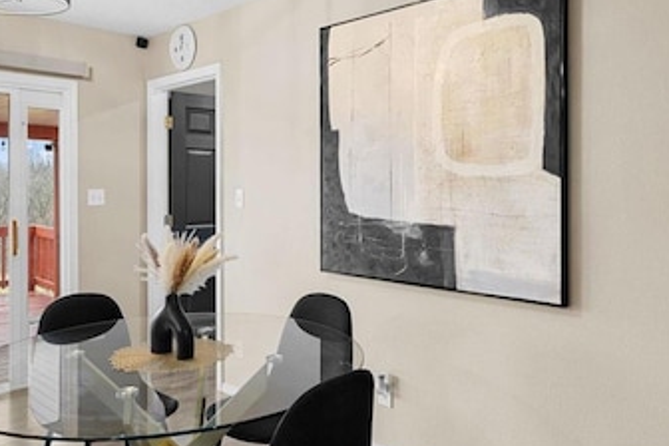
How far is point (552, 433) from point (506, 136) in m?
1.16

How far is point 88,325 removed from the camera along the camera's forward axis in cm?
277

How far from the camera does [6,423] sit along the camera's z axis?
1804 millimetres

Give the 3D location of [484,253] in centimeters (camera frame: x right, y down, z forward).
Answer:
(63, 12, 245)

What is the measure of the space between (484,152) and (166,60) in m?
2.81

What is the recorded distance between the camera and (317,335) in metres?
2.56

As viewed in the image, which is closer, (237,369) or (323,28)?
(237,369)

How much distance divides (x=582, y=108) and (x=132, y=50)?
3469 mm

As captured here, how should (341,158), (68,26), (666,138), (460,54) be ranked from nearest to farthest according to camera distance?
(666,138) < (460,54) < (341,158) < (68,26)

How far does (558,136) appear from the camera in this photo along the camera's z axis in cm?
218

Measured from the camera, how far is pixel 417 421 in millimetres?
2845

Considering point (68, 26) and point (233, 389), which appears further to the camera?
point (68, 26)

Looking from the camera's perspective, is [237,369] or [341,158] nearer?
[237,369]

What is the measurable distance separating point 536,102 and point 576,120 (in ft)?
0.54

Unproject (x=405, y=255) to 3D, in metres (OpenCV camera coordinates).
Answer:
(0.33, 0.14, 2.78)

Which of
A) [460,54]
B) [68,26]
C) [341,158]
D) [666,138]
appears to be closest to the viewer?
[666,138]

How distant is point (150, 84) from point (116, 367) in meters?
2.85

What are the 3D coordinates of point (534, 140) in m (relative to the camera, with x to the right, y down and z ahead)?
(0.78, -0.33, 2.25)

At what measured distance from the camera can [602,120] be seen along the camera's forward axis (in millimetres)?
2110

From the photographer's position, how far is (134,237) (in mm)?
4505

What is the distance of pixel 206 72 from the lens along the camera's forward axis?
12.9 feet

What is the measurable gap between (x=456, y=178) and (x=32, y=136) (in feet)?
9.85

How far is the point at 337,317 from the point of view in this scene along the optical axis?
2.59 metres
